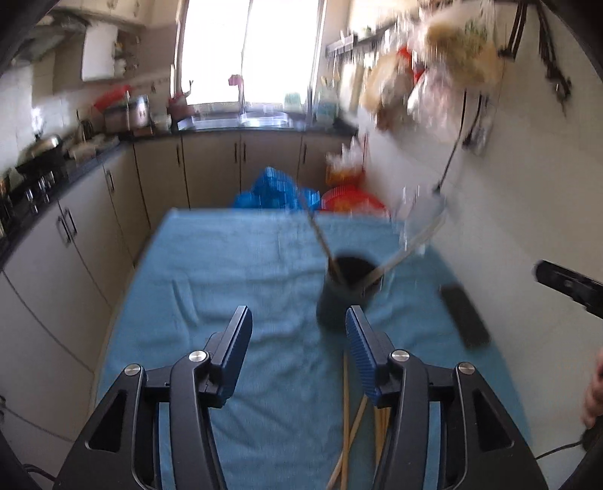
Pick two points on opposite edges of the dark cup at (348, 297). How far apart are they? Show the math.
Physical size ≈ 11.5 cm
Edge pixels: (339, 331), (359, 257)
Size in the image = √((359 - 339)² + (331 - 257)²) = 77 px
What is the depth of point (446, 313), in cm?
38.9
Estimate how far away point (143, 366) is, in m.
0.240
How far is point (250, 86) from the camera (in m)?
1.495
